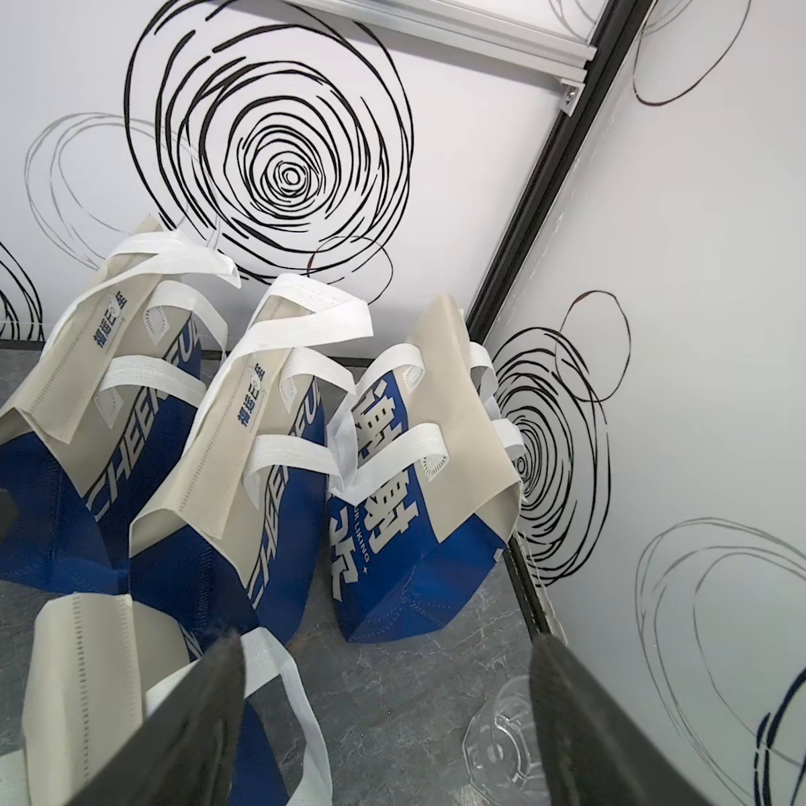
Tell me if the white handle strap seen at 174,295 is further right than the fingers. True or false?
false
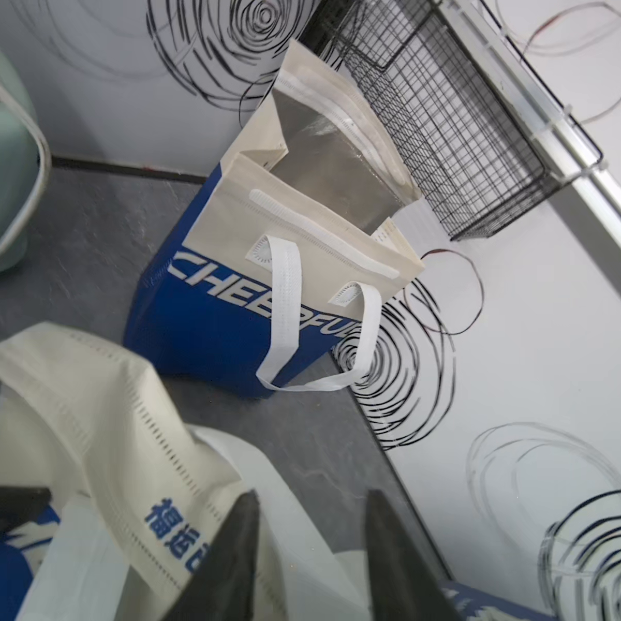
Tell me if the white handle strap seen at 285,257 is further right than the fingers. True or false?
false
